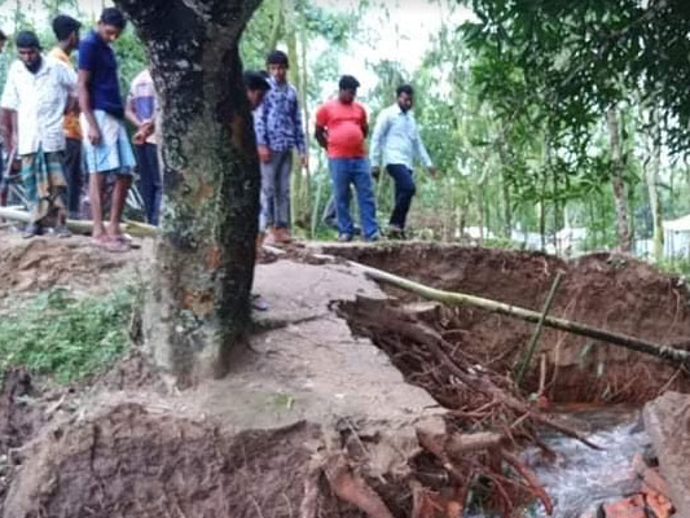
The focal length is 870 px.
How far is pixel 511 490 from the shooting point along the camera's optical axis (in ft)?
15.0

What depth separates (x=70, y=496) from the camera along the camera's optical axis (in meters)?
3.94

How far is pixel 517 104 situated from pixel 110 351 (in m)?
3.27

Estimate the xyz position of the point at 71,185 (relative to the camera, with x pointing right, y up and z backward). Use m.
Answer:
(-2.20, 0.59, -6.96)

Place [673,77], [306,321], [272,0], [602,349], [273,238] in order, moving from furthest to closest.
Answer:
[272,0]
[602,349]
[273,238]
[673,77]
[306,321]

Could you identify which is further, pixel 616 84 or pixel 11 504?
pixel 616 84

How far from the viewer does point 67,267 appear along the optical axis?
567 cm

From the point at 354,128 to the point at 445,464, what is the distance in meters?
5.19

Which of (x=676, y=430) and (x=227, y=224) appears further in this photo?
(x=676, y=430)

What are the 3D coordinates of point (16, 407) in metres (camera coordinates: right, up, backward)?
(-1.74, -0.79, -4.58)

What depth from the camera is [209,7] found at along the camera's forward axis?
3.94 meters

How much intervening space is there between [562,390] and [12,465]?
6.80 metres

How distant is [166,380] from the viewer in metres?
4.35

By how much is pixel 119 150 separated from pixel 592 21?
10.7 ft

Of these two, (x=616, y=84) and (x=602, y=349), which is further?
(x=602, y=349)

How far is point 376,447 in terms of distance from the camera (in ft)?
12.7

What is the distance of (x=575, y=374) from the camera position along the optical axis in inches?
379

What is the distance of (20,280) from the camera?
5.61 meters

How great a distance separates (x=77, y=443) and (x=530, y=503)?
2.57m

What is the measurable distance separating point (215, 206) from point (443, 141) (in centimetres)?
1531

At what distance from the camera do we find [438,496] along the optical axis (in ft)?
12.7

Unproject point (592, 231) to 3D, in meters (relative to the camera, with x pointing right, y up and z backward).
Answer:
(4.30, 0.48, -15.11)

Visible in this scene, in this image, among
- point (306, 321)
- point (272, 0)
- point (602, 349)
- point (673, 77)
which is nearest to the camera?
point (306, 321)
